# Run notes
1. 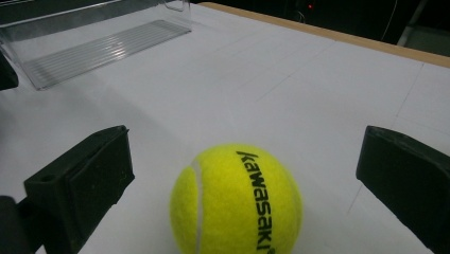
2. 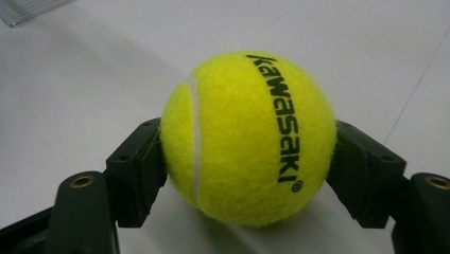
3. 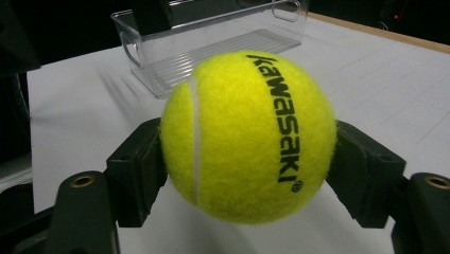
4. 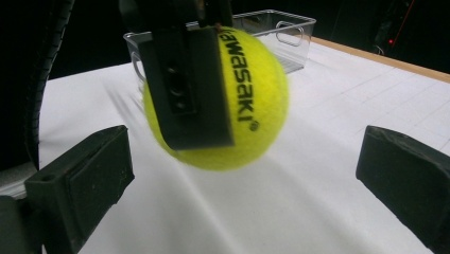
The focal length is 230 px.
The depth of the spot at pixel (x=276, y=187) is 18 cm.
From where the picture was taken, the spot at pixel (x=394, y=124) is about 25 cm away.
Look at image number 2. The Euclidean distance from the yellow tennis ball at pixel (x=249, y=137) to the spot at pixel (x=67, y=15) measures 27 cm.
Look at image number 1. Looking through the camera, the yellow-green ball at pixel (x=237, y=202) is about 9 cm away.
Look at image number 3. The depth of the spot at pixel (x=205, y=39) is 25 cm.
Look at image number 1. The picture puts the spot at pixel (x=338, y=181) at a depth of 17 cm.
